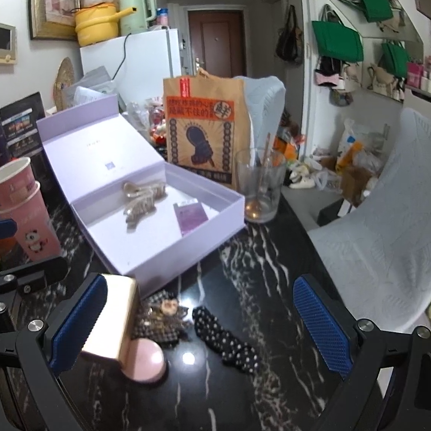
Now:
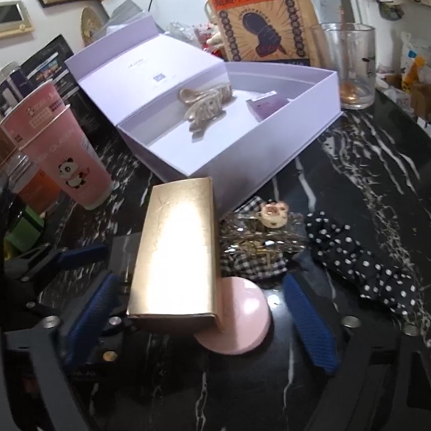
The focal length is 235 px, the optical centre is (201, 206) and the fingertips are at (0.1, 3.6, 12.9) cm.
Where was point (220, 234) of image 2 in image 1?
[137, 312]
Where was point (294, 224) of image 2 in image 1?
[183, 313]
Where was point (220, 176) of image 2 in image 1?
[143, 275]
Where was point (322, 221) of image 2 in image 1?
[200, 313]
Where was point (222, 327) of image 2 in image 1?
[125, 366]
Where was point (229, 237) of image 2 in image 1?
[141, 316]
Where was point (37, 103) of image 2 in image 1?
[18, 182]
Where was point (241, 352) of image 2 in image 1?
[144, 382]
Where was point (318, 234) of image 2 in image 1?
[197, 320]
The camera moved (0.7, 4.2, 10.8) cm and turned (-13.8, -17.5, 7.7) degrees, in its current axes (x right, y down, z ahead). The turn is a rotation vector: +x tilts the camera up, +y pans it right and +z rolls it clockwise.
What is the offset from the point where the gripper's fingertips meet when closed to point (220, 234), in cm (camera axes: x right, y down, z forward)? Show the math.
Same point in image 1: (137, 312)
Lens distortion: too large to triangulate
Estimated depth ≈ 16.2 cm
Right of the camera = (x − centre x) × depth ÷ focal length = (220 − 201) × 16.2 ÷ 235 = 1.3 cm
Down from the camera = (y − centre y) × depth ÷ focal length = (234 − 206) × 16.2 ÷ 235 = 1.9 cm
From the fingertips = (right, down, depth) − fingertips = (1.3, 1.9, 16.2) − (0.1, 3.6, 12.9) = (1.2, -1.7, 3.3) cm
If I closed now, would that point be between the fingertips? no
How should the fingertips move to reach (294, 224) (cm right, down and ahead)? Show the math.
Same point in image 1: (183, 313)
Lens distortion: too large to triangulate
Estimated depth ≈ 14.7 cm
Right of the camera ≈ 6.2 cm
Down from the camera ≈ 1.2 cm
From the fingertips = (right, down, depth) − fingertips = (6.2, 1.2, 14.7) − (0.1, 3.6, 12.9) = (6.1, -2.4, 1.8) cm
If I closed now, would that point be between the fingertips? no
